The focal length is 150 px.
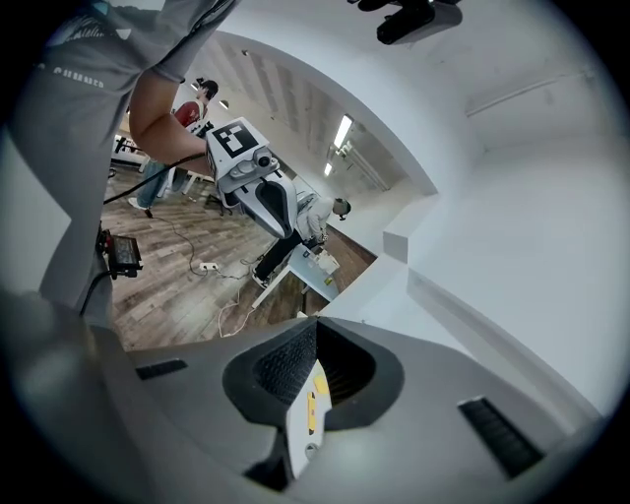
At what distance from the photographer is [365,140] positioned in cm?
250.9

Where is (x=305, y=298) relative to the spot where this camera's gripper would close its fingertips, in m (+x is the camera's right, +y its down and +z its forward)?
(-0.186, 0.830, 2.494)

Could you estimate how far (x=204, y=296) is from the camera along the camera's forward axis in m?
1.18

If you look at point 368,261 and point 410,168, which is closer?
point 410,168

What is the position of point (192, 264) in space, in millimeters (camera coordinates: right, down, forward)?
(-1317, 155, 1316)

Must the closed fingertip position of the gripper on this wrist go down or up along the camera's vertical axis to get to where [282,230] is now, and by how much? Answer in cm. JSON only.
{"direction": "up", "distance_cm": 8.0}

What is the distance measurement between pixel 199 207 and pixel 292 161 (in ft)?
13.73

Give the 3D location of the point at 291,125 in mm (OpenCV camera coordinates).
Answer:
(-887, -4505, 4450)

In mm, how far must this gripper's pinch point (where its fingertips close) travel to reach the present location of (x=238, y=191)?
194

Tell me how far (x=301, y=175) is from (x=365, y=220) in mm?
3893

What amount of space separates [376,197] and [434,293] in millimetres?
2695

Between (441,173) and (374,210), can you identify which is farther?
(374,210)

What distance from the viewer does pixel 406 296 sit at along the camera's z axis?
1.03 metres

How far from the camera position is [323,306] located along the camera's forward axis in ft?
6.77

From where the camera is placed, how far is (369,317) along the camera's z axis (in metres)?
1.07

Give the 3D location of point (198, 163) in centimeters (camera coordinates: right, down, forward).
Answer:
(-21.4, -15.6, 20.7)

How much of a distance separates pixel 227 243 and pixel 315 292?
1685 millimetres

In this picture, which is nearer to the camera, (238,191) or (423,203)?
(238,191)

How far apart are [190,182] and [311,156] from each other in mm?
4483

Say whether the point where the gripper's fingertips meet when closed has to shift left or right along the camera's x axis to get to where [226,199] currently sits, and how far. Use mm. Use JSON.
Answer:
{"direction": "left", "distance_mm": 133}

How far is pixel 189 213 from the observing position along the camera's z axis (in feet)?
6.02

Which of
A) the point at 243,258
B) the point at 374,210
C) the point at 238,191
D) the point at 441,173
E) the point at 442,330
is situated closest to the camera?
the point at 238,191

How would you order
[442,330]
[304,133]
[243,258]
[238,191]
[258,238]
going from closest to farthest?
[238,191], [442,330], [243,258], [258,238], [304,133]

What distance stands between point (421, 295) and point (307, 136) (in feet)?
18.94

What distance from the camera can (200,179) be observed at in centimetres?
289.8

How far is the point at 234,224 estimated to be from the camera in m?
2.77

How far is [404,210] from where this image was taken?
4.171 feet
